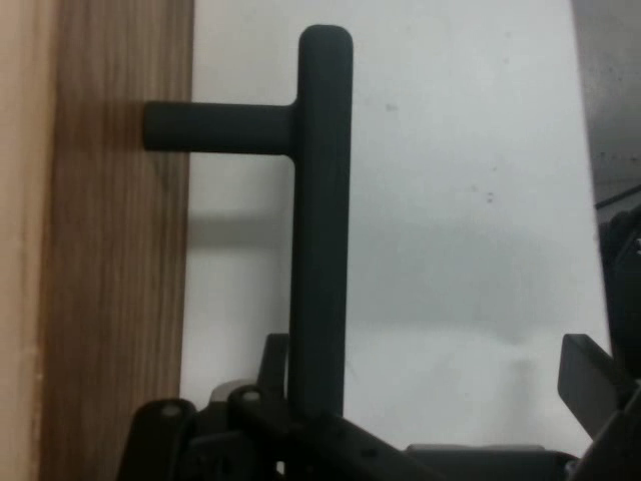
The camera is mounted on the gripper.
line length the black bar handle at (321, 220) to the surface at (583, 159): 14.3 centimetres.
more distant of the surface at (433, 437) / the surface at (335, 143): The surface at (433, 437).
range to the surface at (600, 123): 82.7 centimetres.
